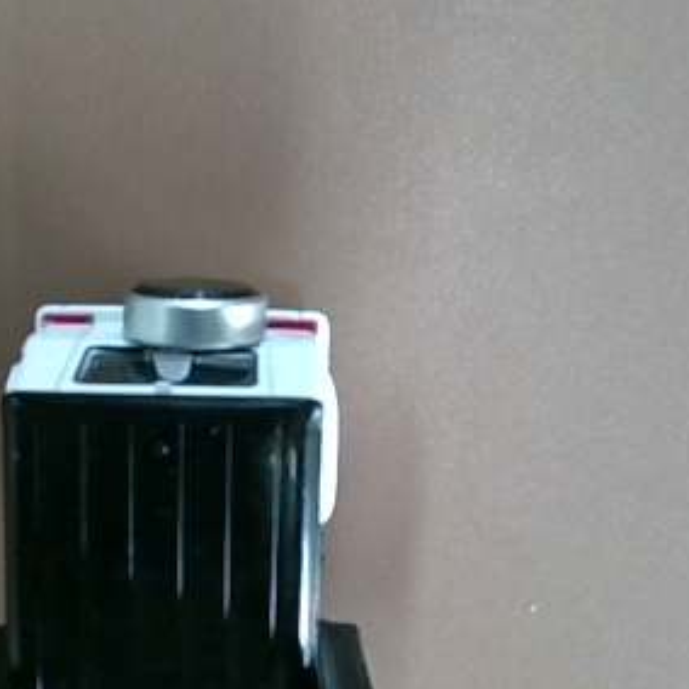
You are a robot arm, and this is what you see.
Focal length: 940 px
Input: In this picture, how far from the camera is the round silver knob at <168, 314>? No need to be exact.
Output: Roughly 13 centimeters from the viewpoint.
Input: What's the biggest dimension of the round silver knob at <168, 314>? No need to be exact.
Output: My estimate is 2 centimeters.
